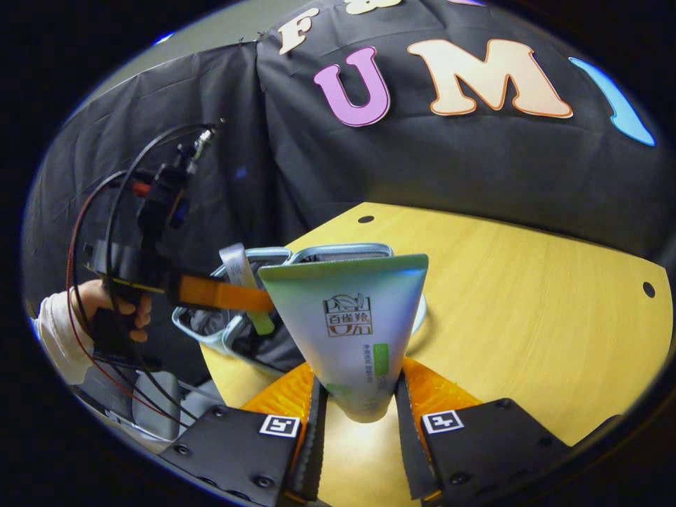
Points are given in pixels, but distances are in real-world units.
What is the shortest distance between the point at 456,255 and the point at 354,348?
17.96 inches

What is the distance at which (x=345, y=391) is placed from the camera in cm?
9.7

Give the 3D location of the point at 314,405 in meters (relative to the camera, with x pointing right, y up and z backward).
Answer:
(-0.013, -0.082, -0.084)

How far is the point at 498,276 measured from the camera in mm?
353

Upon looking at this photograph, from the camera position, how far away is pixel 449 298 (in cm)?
35.7

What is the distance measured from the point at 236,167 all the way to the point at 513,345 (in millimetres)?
1199

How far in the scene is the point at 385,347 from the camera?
0.08 m

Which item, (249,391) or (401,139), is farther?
(401,139)

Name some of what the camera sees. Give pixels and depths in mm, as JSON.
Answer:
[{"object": "larger green-white tube", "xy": [351, 324], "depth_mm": 77}, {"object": "suitcase", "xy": [330, 253], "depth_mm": 484}]

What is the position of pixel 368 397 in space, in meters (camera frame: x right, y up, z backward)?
(0.015, -0.090, -0.099)

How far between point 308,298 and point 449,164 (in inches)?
24.24

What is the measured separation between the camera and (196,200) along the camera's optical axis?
90.1cm

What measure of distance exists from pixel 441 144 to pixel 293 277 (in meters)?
0.61

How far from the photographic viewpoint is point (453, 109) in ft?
1.30

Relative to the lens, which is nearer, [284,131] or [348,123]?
[348,123]

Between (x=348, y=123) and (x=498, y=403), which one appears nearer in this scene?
(x=498, y=403)

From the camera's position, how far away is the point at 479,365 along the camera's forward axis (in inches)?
8.97

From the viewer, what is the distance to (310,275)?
0.237 ft
